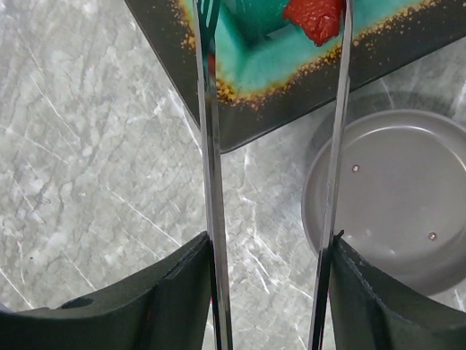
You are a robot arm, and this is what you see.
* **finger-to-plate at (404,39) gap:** 5 inches.
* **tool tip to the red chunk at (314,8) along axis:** 4 inches.
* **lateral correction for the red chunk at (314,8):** Right.
